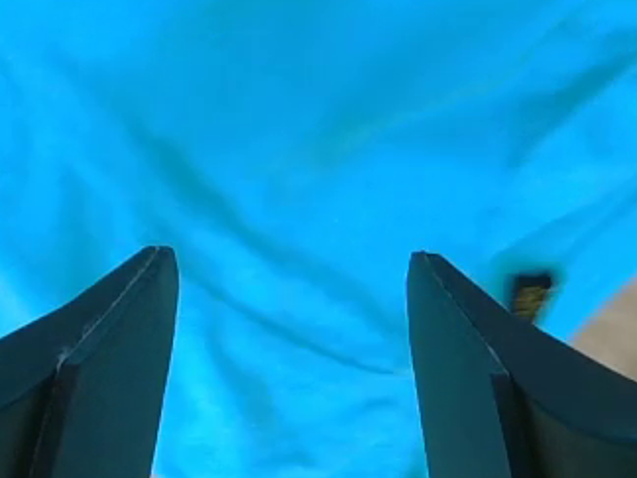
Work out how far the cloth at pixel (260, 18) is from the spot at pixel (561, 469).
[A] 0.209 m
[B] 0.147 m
B
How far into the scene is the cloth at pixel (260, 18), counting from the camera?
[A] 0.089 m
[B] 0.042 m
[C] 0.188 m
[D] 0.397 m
C
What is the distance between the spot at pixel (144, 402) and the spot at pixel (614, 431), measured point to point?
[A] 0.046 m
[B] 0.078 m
B
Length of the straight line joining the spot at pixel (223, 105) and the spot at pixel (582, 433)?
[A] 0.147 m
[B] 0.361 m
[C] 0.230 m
A
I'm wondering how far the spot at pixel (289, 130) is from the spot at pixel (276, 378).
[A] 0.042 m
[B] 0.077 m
B
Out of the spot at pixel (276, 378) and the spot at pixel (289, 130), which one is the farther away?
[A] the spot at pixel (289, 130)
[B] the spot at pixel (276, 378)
B
